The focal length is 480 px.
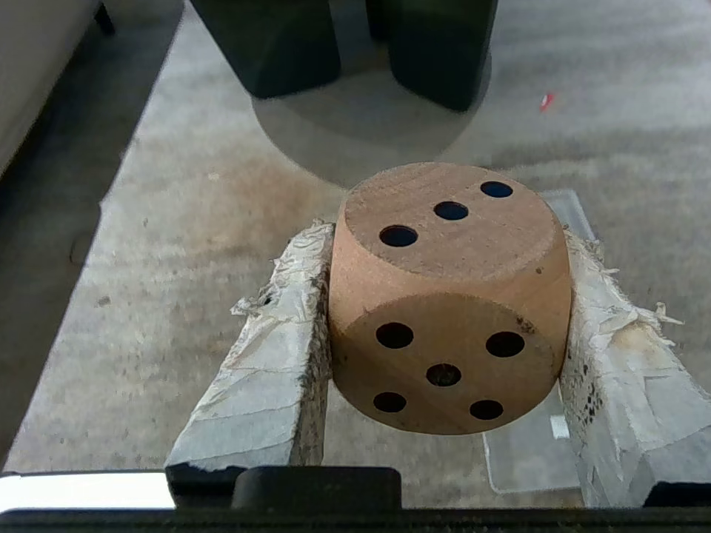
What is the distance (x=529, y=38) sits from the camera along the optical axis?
1.224 m

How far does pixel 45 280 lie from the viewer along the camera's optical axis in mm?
1006

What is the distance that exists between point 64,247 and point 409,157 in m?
0.748

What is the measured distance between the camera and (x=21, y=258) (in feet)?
3.440

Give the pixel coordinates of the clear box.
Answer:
[526, 455]

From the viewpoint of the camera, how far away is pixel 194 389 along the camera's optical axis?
0.812 m

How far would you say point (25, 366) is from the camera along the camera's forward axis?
0.897 metres

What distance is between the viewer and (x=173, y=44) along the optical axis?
1459 millimetres

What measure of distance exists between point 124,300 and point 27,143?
623 mm

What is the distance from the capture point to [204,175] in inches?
43.52

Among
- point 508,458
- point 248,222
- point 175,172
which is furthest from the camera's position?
point 175,172

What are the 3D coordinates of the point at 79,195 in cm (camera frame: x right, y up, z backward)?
(-62.1, 16.1, -113.8)

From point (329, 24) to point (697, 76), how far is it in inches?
33.93

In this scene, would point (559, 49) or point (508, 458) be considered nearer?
point (508, 458)

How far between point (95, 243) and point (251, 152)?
1.242ft

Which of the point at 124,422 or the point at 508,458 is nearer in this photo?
the point at 508,458

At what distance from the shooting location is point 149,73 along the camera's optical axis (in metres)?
1.387

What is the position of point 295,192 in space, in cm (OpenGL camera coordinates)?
(-12.4, 15.5, -102.9)

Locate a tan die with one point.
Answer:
(449, 297)
